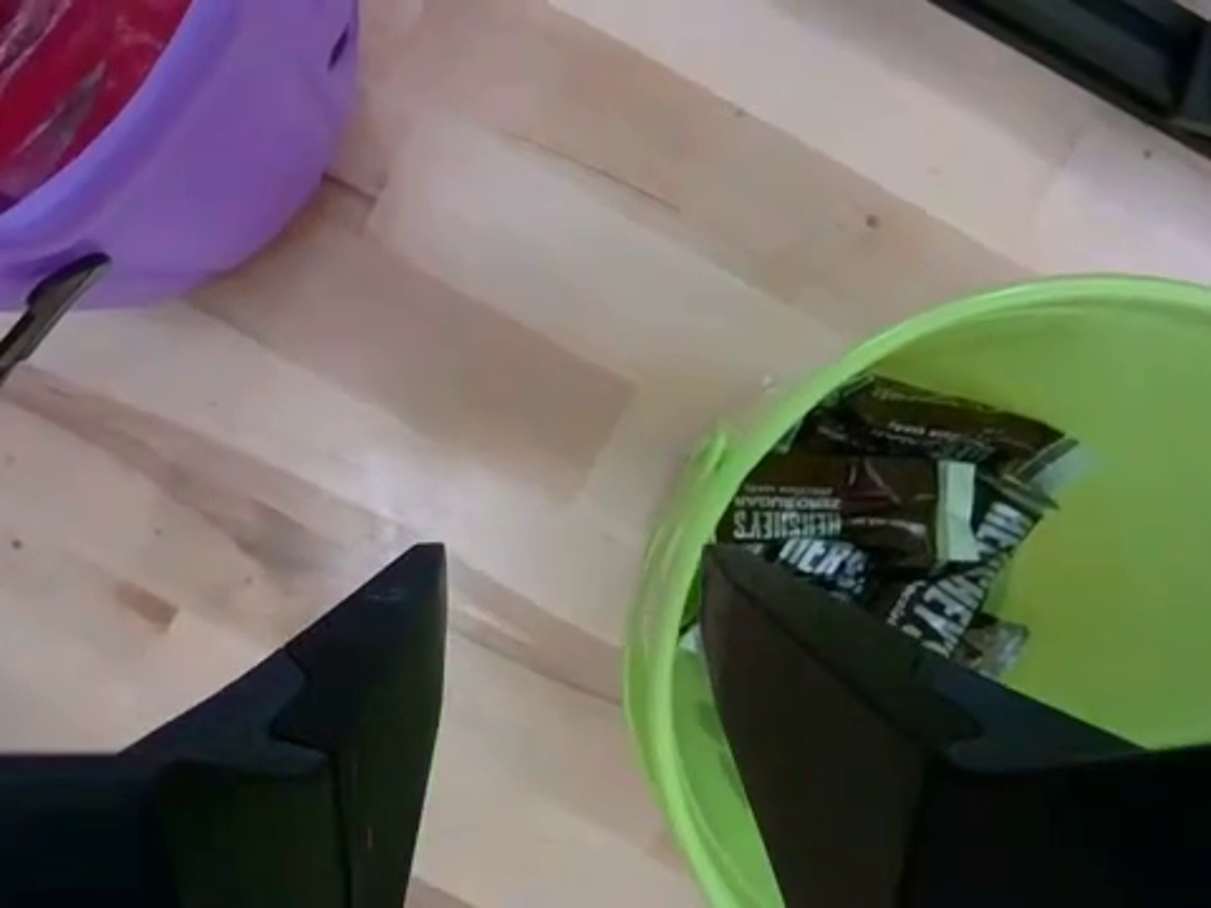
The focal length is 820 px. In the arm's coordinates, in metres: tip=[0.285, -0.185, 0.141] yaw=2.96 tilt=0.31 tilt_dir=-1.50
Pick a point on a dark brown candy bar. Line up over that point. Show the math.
Dark brown candy bar: pixel (876, 503)
Going straight down, the gripper lands at: (589, 479)
Offset right in the picture ≈ 0.080 m
Offset up in the picture ≈ -0.004 m
Picture right, in the arm's axes = (cos(yaw), sin(yaw)) = (cos(2.96), sin(2.96)) = (-0.984, 0.181)
Picture up, in the arm's axes = (-sin(yaw), cos(yaw)) = (-0.181, -0.984)
Move = offset right · picture right + offset up · picture up = 0.080 · (-0.984, 0.181) + (-0.004) · (-0.181, -0.984) = (-0.078, 0.018) m
Target = tip + move = (0.285, -0.185) + (-0.078, 0.018) = (0.207, -0.167) m
Distance to move = √((-0.078)² + 0.018²) = 0.080 m
Lined up already (within 0.02 m)? 0.080 ≥ 0.02, so no
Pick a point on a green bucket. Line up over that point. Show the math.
Green bucket: pixel (1166, 578)
Going straight down, the gripper lands at: (589, 479)
Offset right in the picture ≈ 0.141 m
Offset up in the picture ≈ -0.019 m
Picture right, in the arm's axes = (cos(yaw), sin(yaw)) = (cos(2.96), sin(2.96)) = (-0.984, 0.181)
Picture up, in the arm's axes = (-sin(yaw), cos(yaw)) = (-0.181, -0.984)
Move = offset right · picture right + offset up · picture up = 0.141 · (-0.984, 0.181) + (-0.019) · (-0.181, -0.984) = (-0.135, 0.044) m
Target = tip + move = (0.285, -0.185) + (-0.135, 0.044) = (0.150, -0.141) m
Distance to move = √((-0.135)² + 0.044²) = 0.142 m
Lined up already (within 0.02 m)? 0.142 ≥ 0.02, so no
